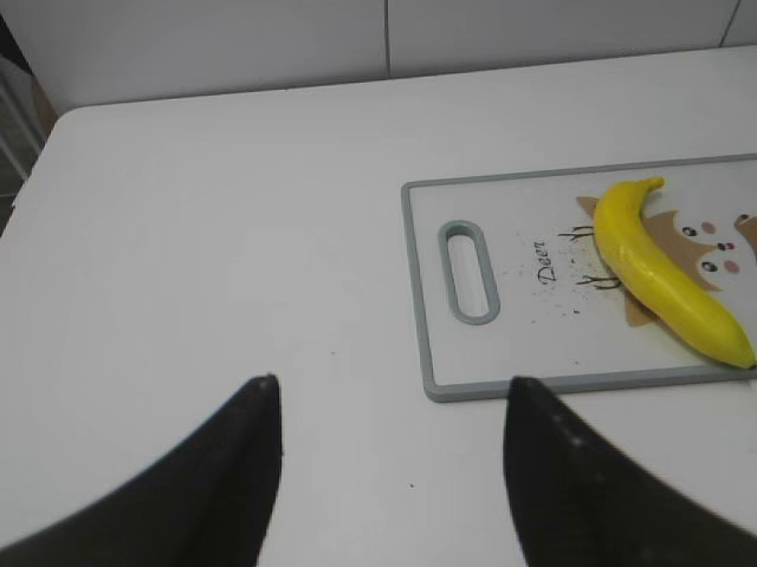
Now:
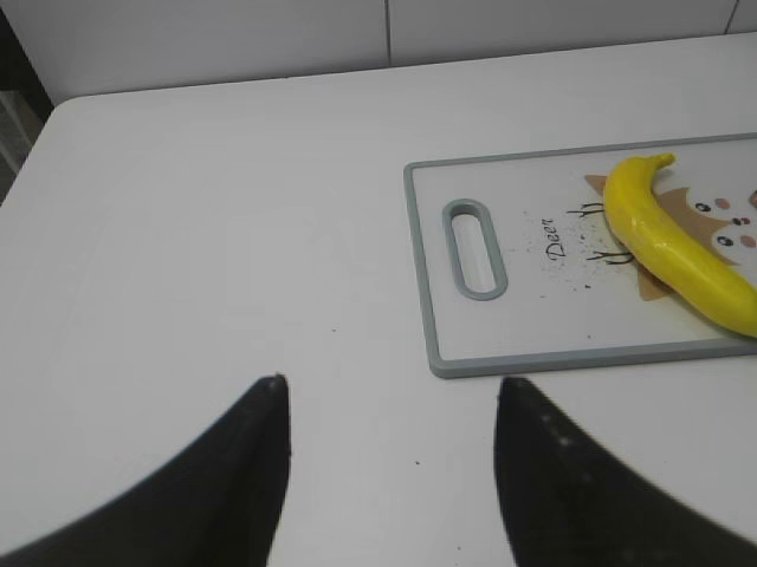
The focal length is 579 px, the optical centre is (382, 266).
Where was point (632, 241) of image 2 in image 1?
[619, 267]
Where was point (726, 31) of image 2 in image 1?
[722, 44]
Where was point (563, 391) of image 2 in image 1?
hidden
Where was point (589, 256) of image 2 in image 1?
[579, 281]
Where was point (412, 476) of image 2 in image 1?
[406, 498]
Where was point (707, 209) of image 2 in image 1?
[694, 234]
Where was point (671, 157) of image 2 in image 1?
[661, 181]
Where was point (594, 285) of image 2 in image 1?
[582, 310]
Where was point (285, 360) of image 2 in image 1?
[286, 382]
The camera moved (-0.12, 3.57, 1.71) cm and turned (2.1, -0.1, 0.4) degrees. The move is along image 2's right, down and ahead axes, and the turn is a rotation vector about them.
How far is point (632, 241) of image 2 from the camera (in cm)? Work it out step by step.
In image 1: (619, 267)
Lens distortion: small
With the camera's turn undone = (619, 267) rotated by (-2.1, 0.1, -0.4) degrees = (620, 287)
Parallax in y = 287 - 241 = 46 px
Pixels from centre = 287 - 266 = 21 px
Depth = (focal length * move down - pixels from centre * move ahead) / parallax = (579 * 3.57 - 21 * 1.71) / 46 = (2067.03 - 35.91) / 46 = 2031.12 / 46 = 44.2 cm
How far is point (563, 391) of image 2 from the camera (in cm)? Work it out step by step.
In image 1: hidden, so can't triangulate
Estimated depth ≈ 38.8 cm
